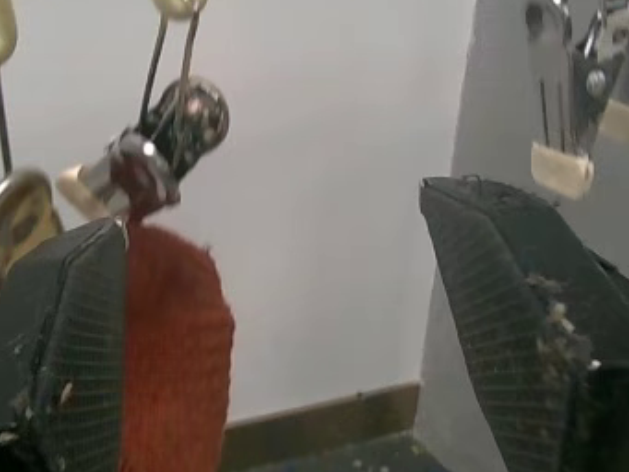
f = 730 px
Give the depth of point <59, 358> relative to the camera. Estimated at 7.1 centimeters.
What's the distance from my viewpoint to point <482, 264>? It's 8.6 centimeters away.
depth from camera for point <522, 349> About 7.6 centimeters.
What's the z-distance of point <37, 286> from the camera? Roughly 7.8 centimeters from the viewpoint.
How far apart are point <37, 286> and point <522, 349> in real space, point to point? They're about 5.2 centimeters apart.
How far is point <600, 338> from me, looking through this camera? It's roughly 7.0 centimeters from the lens.
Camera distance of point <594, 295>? 7.4 centimeters from the camera.
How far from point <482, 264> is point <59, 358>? About 4.8 centimeters apart.
